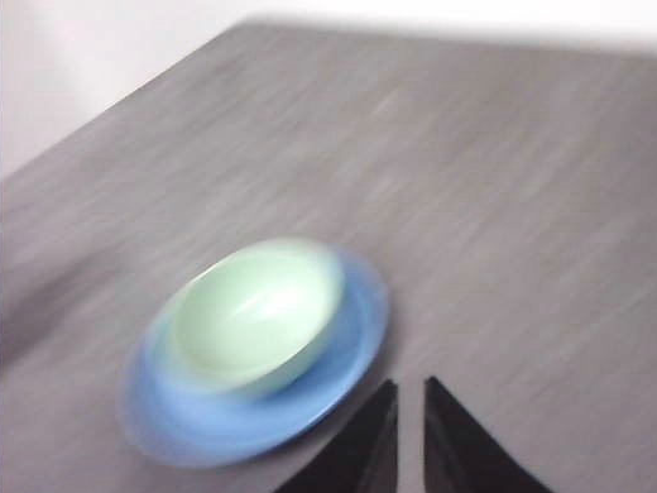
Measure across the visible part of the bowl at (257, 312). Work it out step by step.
Real size ≈ 13.6 cm
Edges: (168, 309), (332, 319)
Apparent size = √((332 − 168)² + (319 − 309)²) = 164 px
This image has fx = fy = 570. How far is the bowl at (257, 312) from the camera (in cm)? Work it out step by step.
Distance from the camera = focal length × real size ÷ apparent size = 570 × 13.6 ÷ 164 = 47.3 cm
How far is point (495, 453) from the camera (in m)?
0.09
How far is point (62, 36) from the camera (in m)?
1.34
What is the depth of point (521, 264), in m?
0.52
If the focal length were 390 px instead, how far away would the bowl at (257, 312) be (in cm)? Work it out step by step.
Distance from the camera = focal length × real size ÷ apparent size = 390 × 13.6 ÷ 164 = 32.3 cm
